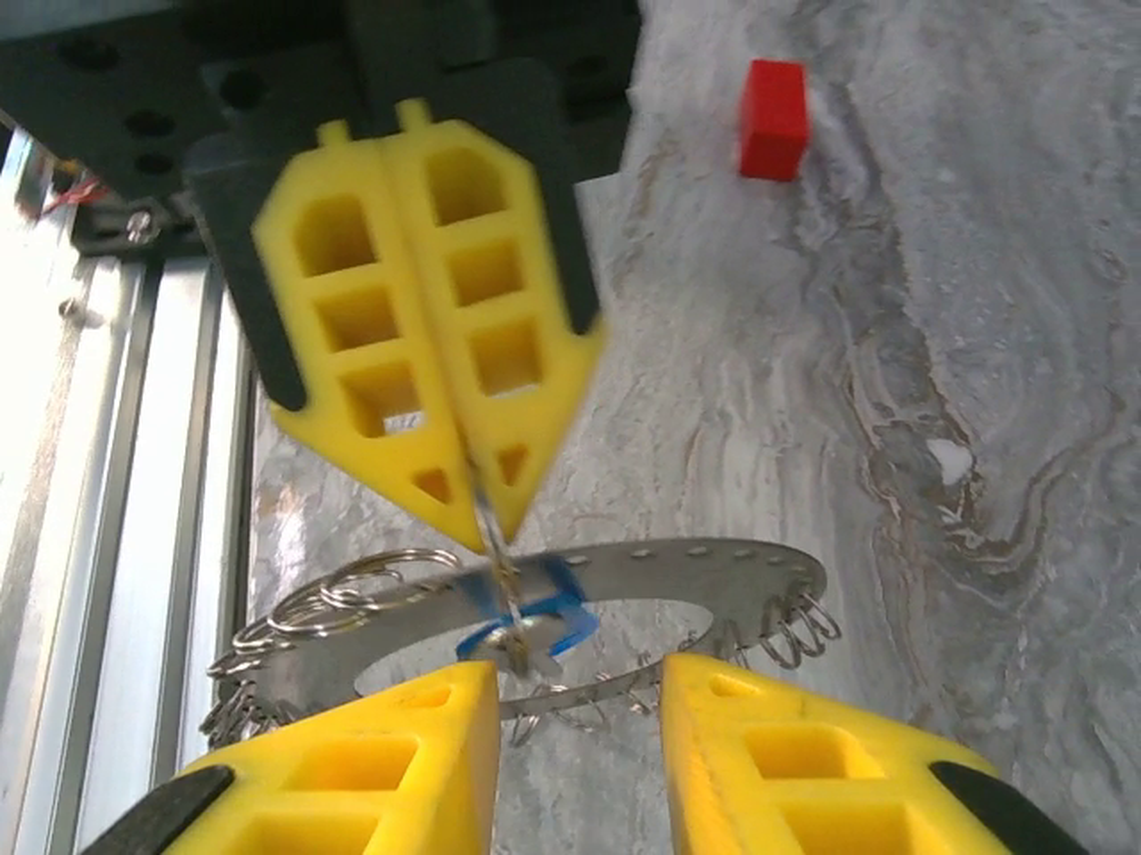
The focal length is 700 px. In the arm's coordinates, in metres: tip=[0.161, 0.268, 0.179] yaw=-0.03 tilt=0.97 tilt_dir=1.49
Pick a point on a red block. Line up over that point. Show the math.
Red block: pixel (774, 102)
Going straight down, the gripper lands at: (548, 776)
Offset right in the image ≈ 0.116 m
Offset up in the image ≈ 0.308 m
Image right, in the arm's axes = (cos(yaw), sin(yaw)) = (cos(-0.03), sin(-0.03)) = (1.000, -0.030)
Image up, in the arm's axes = (-sin(yaw), cos(yaw)) = (0.030, 1.000)
Move = offset right × image right + offset up × image up = 0.116 × (1.000, -0.030) + 0.308 × (0.030, 1.000) = (0.125, 0.305) m
Goal = tip + move = (0.161, 0.268) + (0.125, 0.305) = (0.286, 0.573) m
Distance to move = √(0.125² + 0.305²) = 0.330 m
Lined up already (within 0.02 m)? 0.330 ≥ 0.02, so no
